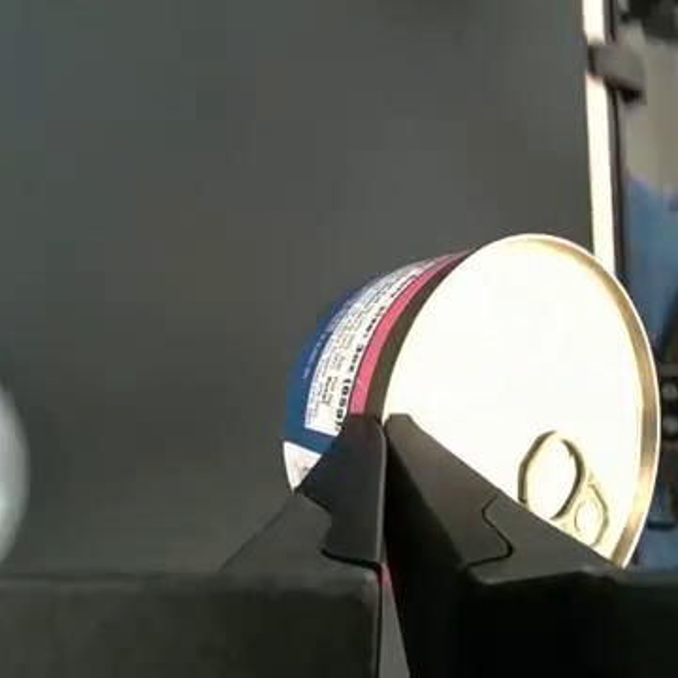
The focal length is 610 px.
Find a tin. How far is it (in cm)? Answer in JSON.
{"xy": [486, 341], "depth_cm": 12.5}
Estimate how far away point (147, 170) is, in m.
0.23
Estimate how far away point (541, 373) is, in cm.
13.2
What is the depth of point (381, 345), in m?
0.12
